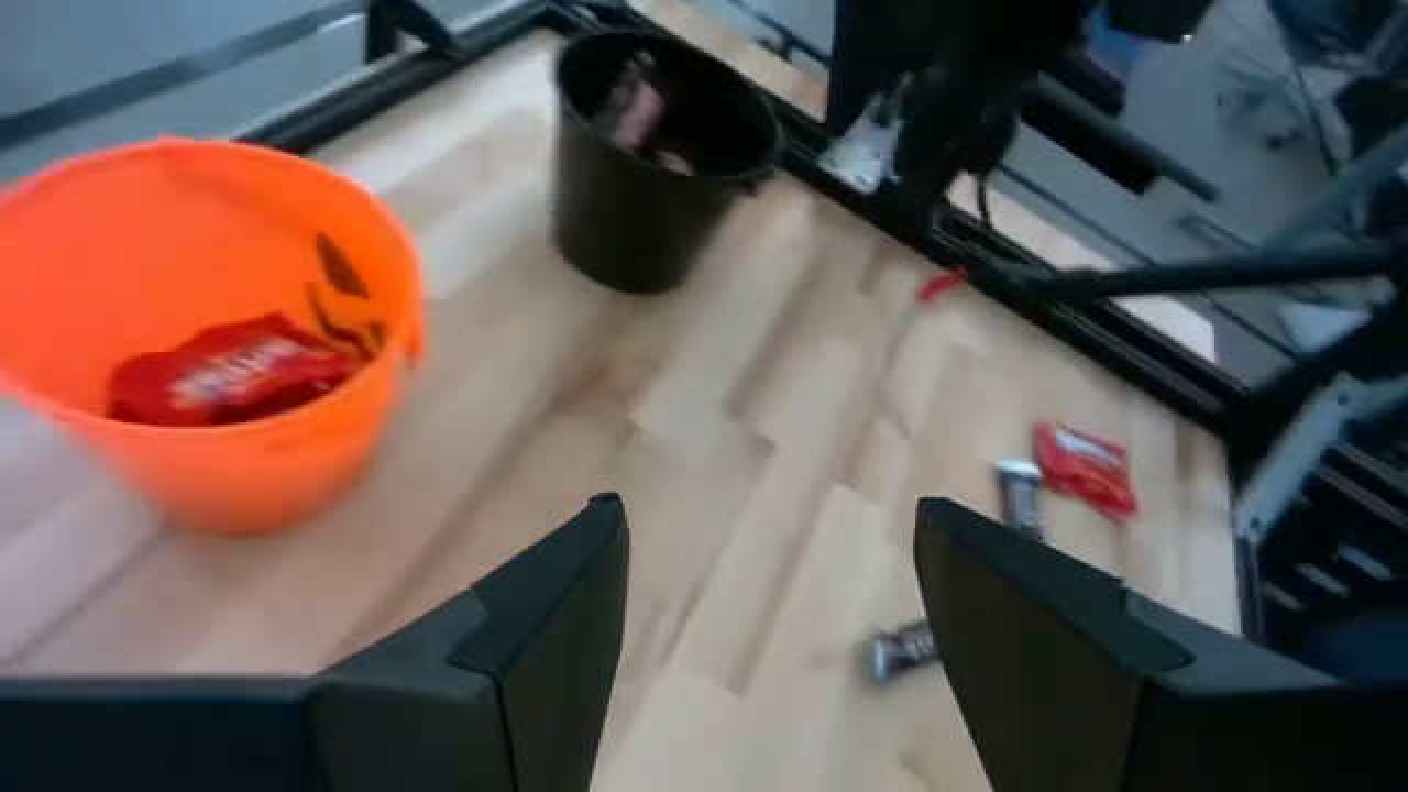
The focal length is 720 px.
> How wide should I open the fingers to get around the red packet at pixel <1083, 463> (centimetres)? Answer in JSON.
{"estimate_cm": 8.5}
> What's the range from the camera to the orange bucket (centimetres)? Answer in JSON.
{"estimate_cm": 30.4}
